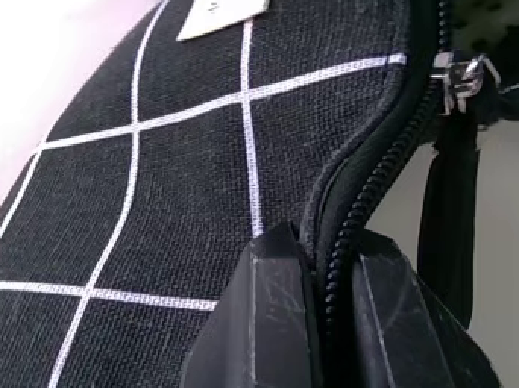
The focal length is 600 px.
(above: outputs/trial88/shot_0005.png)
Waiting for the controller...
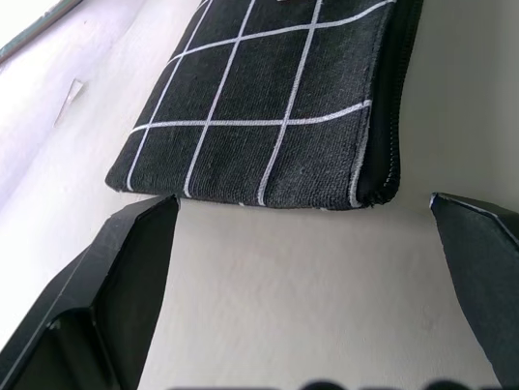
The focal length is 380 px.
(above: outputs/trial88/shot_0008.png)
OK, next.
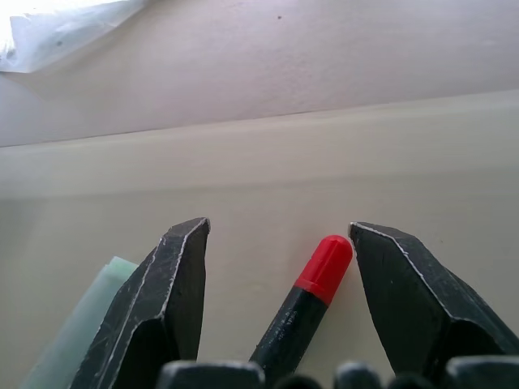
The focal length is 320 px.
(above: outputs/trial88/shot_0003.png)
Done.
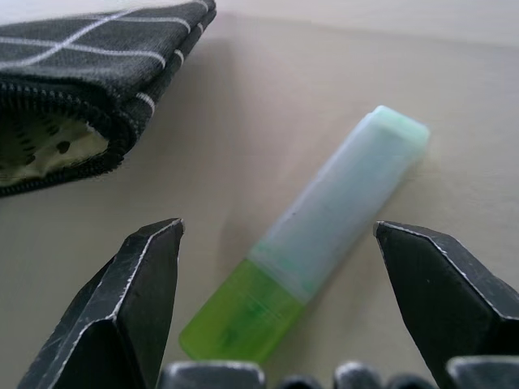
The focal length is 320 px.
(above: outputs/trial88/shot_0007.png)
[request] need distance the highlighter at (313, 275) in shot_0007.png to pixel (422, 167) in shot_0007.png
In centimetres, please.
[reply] 6.2cm.
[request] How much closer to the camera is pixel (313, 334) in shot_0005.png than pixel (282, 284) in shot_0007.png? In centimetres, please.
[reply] 4.0cm.
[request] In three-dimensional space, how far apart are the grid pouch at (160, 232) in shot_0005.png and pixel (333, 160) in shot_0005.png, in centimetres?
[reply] 4.3cm.
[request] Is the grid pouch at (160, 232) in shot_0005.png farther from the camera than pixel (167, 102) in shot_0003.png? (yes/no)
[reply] No.
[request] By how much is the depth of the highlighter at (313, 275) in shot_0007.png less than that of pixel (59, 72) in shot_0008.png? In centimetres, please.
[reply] 19.5cm.
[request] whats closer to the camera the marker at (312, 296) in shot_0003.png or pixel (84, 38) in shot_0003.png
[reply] The marker at (312, 296) in shot_0003.png.
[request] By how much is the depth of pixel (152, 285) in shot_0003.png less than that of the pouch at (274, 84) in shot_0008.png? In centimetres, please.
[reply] 7.9cm.
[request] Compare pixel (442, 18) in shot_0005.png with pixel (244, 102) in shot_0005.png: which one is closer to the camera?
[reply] Pixel (442, 18) in shot_0005.png.
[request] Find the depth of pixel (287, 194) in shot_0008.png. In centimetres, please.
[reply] 11.6cm.
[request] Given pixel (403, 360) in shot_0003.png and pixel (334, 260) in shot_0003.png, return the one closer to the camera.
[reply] Pixel (403, 360) in shot_0003.png.
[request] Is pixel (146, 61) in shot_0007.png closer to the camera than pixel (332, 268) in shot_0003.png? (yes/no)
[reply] Yes.
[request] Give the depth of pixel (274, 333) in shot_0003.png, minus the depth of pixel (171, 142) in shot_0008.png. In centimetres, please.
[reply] -4.6cm.
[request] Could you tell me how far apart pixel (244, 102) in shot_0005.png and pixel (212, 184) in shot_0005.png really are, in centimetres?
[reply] 1.8cm.
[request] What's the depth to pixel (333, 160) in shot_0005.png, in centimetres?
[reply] 9.6cm.
